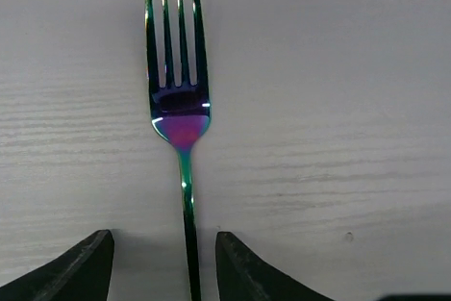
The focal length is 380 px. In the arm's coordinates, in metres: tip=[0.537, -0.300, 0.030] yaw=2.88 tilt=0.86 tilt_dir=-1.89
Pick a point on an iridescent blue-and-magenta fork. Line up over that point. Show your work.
Iridescent blue-and-magenta fork: pixel (180, 122)
Spot straight below the gripper: (163, 238)
Offset right in the picture ≈ 0.007 m
Offset up in the picture ≈ 0.044 m
Picture right, in the arm's axes = (cos(yaw), sin(yaw)) = (cos(2.88), sin(2.88)) = (-0.966, 0.259)
Picture up, in the arm's axes = (-sin(yaw), cos(yaw)) = (-0.259, -0.966)
Move = offset right × picture right + offset up × picture up = 0.007 × (-0.966, 0.259) + 0.044 × (-0.259, -0.966) = (-0.018, -0.041) m
New position = tip + move = (0.537, -0.300) + (-0.018, -0.041) = (0.519, -0.341) m
Distance to move = √((-0.018)² + (-0.041)²) = 0.045 m
Lined up to begin with (within 0.02 m)? 0.045 ≥ 0.02, so no
